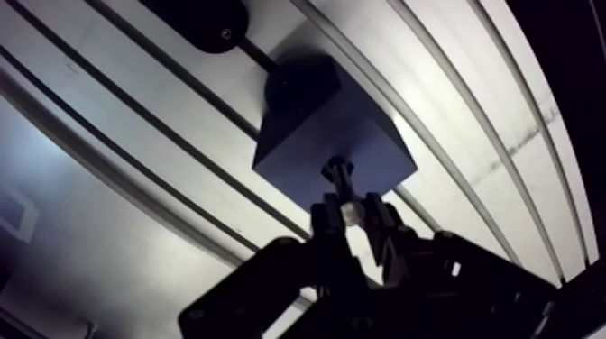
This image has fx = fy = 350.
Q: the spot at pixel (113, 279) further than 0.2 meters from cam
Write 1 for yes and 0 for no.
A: 1
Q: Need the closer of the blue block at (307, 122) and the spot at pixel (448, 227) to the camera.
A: The blue block at (307, 122)
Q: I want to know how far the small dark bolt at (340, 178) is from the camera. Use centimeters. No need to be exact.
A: Approx. 19 centimeters
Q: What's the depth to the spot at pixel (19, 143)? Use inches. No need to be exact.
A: Approx. 11 inches
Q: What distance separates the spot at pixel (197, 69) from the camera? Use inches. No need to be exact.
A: Approx. 10 inches
